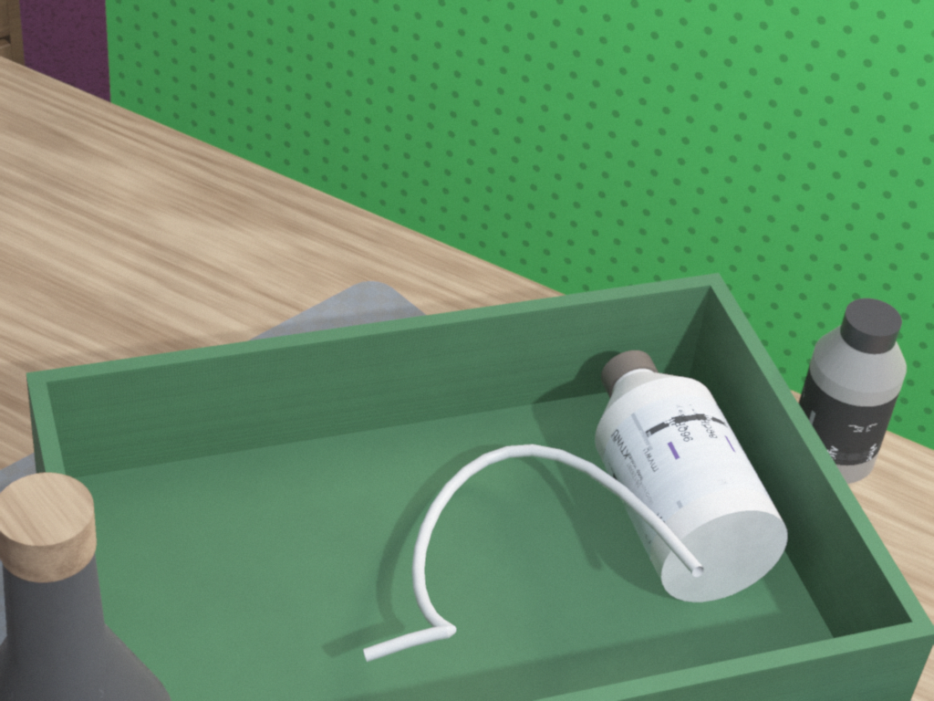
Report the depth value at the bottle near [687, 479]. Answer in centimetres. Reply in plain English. I'd say 92.8cm.
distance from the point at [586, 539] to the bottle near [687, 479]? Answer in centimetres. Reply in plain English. About 7.8cm apart.
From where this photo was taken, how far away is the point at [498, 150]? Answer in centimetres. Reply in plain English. It's 141.6cm away.
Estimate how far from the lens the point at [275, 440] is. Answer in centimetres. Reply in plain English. It's roughly 100.8cm from the lens.
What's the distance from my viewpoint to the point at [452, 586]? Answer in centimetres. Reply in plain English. Close to 94.9cm.
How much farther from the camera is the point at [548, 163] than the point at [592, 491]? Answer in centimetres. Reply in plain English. About 39.3cm further away.
